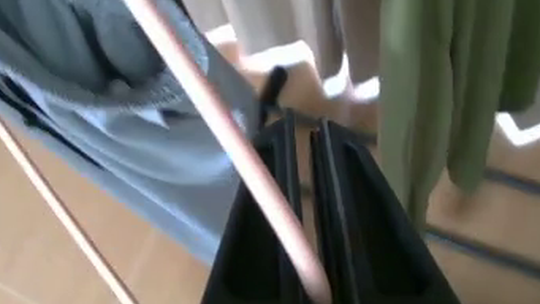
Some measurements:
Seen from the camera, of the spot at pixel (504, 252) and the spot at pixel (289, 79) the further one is the spot at pixel (289, 79).
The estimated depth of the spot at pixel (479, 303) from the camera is 950 mm.
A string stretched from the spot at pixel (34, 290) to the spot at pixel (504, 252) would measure 1037 mm.
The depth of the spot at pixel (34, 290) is 1203 mm.
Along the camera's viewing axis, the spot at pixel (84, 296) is 1171 mm out.
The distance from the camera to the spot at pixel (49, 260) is 1217 mm.
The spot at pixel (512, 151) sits 1033 mm from the camera.
